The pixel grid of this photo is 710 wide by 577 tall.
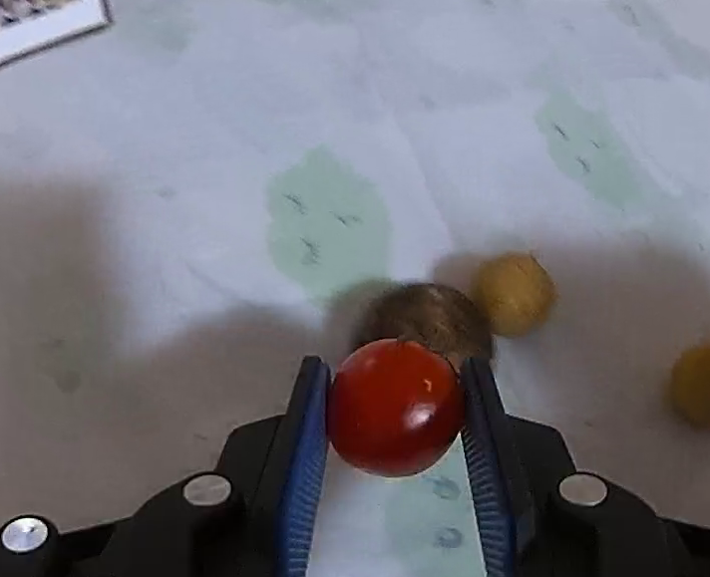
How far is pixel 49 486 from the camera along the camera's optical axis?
15.0 cm

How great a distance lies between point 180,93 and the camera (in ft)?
0.834

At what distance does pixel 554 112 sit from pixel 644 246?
8.3cm

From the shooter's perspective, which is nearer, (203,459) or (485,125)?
(203,459)

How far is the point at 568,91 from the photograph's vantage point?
27.6 cm

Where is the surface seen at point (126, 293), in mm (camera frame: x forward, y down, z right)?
(191, 3, -75)

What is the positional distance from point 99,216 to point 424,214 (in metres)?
0.119

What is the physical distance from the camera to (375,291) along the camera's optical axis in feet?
0.656

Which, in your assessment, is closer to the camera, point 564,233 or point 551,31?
point 564,233

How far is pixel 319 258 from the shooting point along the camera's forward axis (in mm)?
206

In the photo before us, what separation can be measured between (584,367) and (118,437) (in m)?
0.143

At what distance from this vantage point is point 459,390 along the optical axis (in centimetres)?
11.4

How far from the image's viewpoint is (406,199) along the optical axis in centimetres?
22.5

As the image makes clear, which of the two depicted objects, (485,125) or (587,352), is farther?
(485,125)

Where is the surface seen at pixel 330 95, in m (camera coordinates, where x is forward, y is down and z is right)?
(0.259, -0.084, -0.011)

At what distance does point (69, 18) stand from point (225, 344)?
0.208 m

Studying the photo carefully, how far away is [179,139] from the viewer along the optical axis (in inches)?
9.30

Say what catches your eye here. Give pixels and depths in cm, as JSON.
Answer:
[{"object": "red tomato", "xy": [396, 405], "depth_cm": 10.9}, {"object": "dark brown round fruit", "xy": [427, 313], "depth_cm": 16.7}]
